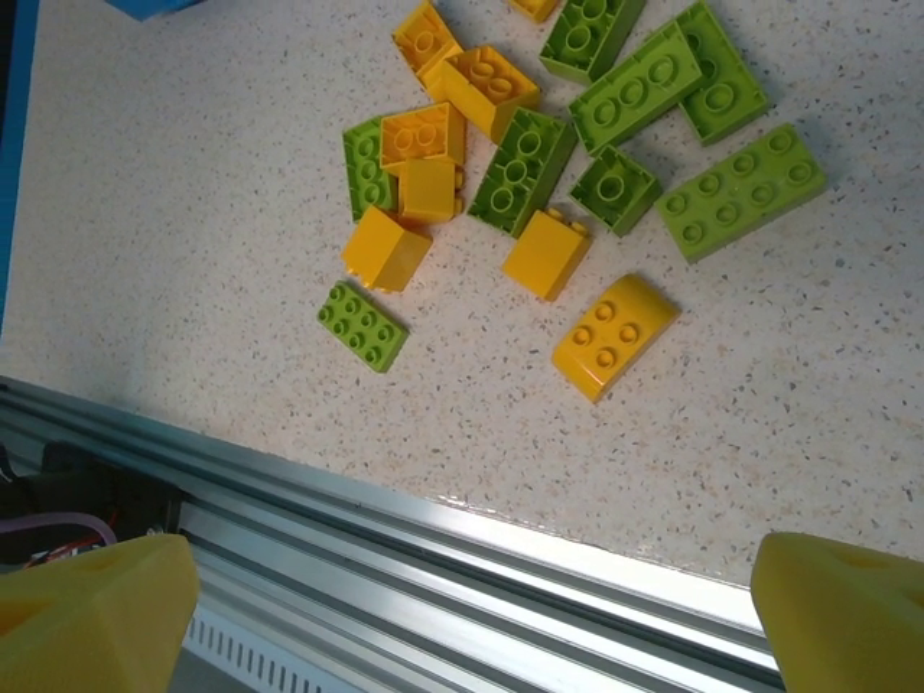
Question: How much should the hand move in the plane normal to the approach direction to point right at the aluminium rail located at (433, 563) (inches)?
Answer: Go 0.8 inches left and 7.7 inches down.

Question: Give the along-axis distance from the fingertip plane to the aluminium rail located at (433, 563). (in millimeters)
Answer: Something like 183 millimeters.

